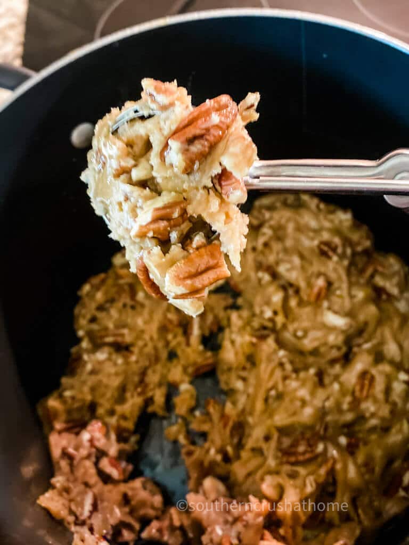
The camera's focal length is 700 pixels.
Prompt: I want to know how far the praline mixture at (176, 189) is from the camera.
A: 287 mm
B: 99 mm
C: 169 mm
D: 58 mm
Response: C: 169 mm

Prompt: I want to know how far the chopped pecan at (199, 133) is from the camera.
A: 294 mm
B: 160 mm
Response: B: 160 mm

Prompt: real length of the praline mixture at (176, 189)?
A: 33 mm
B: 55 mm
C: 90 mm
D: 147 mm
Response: B: 55 mm

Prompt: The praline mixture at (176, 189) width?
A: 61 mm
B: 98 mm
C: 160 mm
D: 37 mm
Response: D: 37 mm

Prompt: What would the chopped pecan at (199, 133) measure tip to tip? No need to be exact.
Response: 21 mm.

